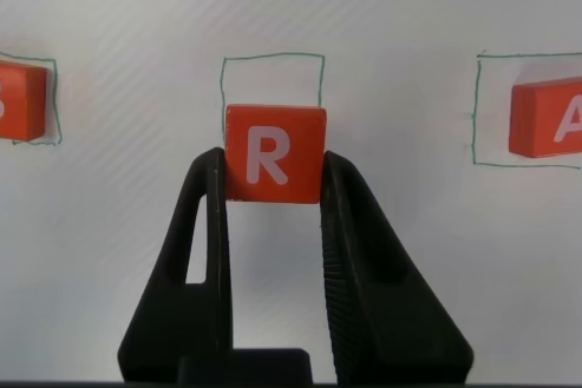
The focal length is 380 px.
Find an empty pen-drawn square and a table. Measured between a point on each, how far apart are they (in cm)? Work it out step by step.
Empty pen-drawn square: pixel (273, 76), depth ≈ 16.0 cm
Table: pixel (103, 238), depth ≈ 17.9 cm
Gap across the image ≈ 10.6 cm
Depth gap = 17.9 - 16.0 = 1.9 cm
Straight-line distance = sqrt(gap across the image^2 + depth gap^2) = sqrt(10.6^2 + 1.9^2) = 10.8 cm
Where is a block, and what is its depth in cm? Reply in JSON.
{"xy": [564, 117], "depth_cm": 15.0}
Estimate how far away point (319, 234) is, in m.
0.179
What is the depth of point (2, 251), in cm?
18.0
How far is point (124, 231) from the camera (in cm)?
17.8
